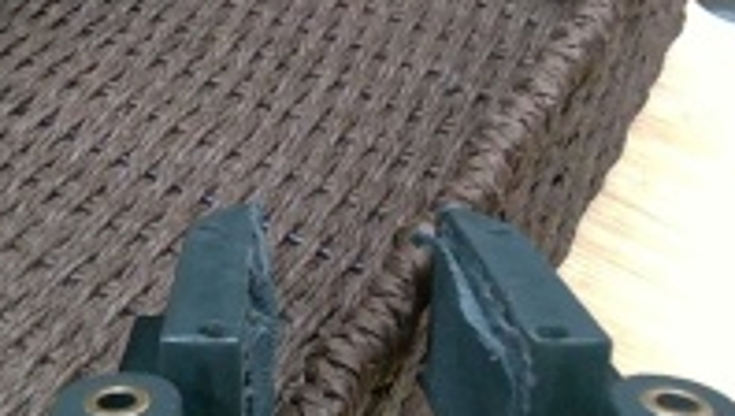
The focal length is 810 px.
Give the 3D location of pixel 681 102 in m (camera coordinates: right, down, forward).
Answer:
(0.122, -0.041, 0.334)

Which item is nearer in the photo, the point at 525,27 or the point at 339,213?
the point at 339,213

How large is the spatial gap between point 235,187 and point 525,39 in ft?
0.250

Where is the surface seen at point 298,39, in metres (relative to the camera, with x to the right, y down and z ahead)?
(-0.015, -0.037, 0.177)

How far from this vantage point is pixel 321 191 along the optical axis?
0.469 ft

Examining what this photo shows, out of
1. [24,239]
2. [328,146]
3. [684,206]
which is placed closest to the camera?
[24,239]

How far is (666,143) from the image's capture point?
1.037 ft

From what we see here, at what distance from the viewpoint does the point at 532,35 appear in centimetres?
18.1

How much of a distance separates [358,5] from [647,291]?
5.62 inches

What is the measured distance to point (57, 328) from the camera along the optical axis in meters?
0.114

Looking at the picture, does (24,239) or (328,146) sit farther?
(328,146)

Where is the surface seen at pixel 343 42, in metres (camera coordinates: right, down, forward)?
(-0.006, -0.036, 0.177)

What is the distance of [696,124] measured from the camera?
1.067 feet

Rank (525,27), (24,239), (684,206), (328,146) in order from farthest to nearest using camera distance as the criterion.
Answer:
1. (684,206)
2. (525,27)
3. (328,146)
4. (24,239)

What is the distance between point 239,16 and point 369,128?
0.151 feet

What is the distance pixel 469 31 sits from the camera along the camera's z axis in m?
0.181

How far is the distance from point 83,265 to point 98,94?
1.89 inches

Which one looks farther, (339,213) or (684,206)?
(684,206)

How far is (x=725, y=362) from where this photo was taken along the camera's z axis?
0.827ft

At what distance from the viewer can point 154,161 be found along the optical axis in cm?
14.5

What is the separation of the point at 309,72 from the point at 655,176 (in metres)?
0.178

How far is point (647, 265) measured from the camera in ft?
0.903
